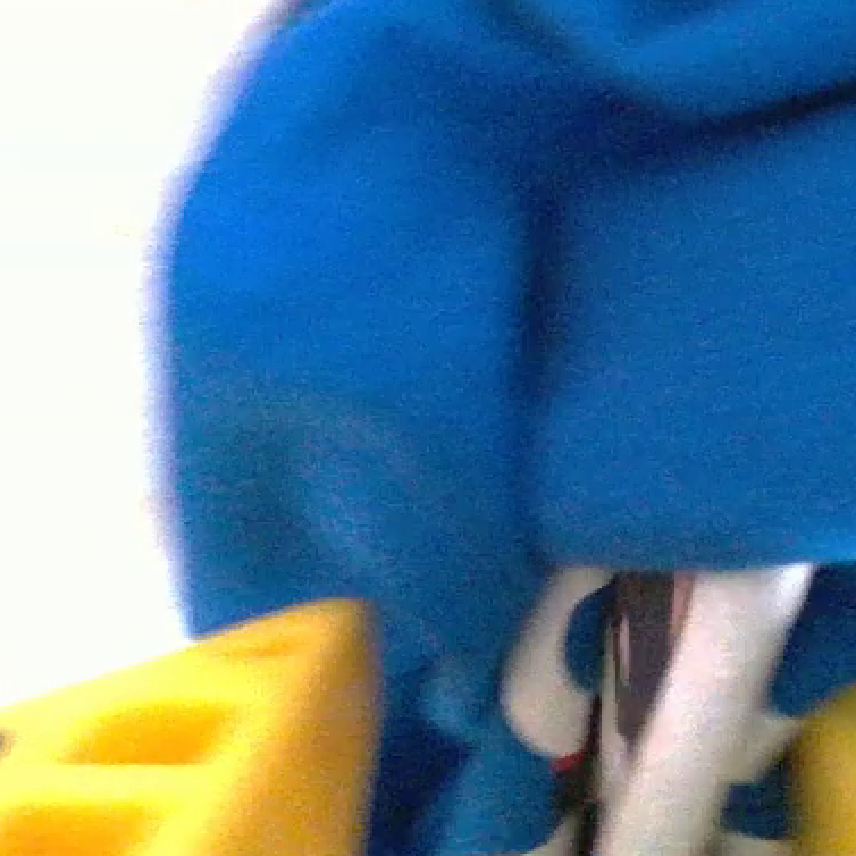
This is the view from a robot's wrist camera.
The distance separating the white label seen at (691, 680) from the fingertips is 37 mm.
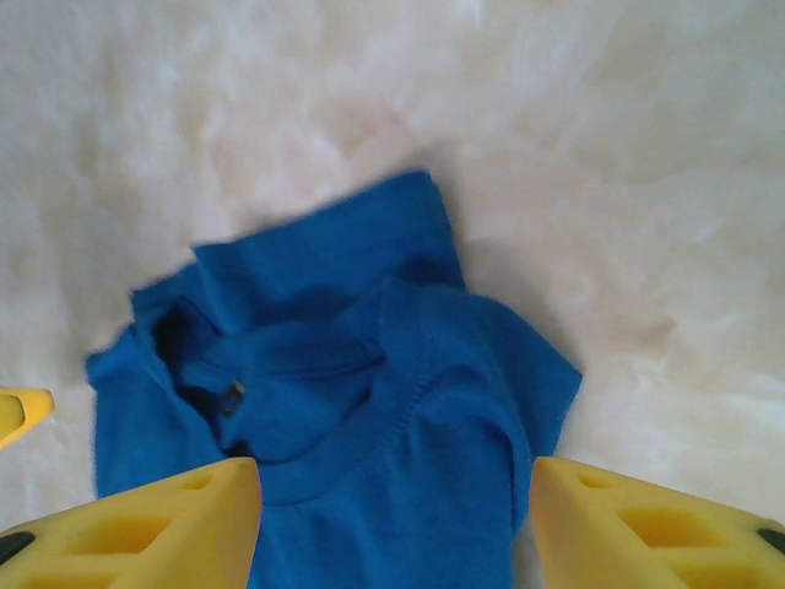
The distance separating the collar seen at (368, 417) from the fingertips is 75 mm.
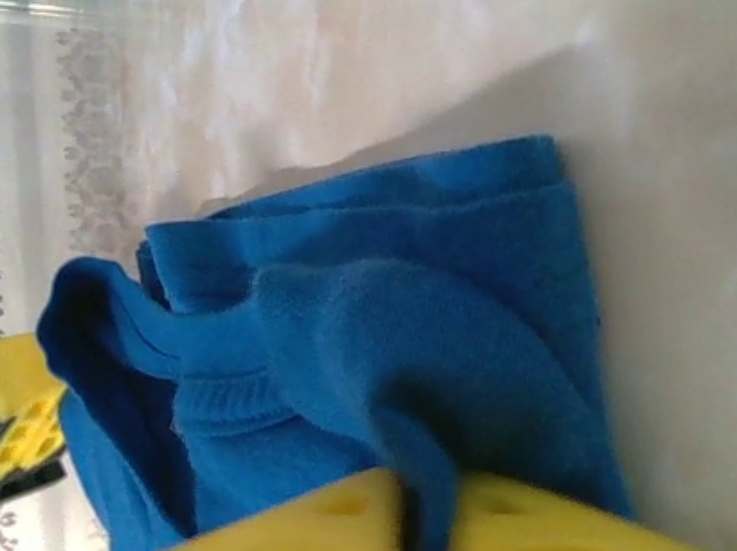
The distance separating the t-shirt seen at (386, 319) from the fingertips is 25 mm.
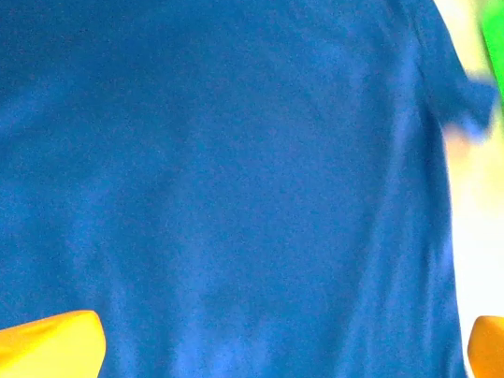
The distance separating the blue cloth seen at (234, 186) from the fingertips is 187 mm.
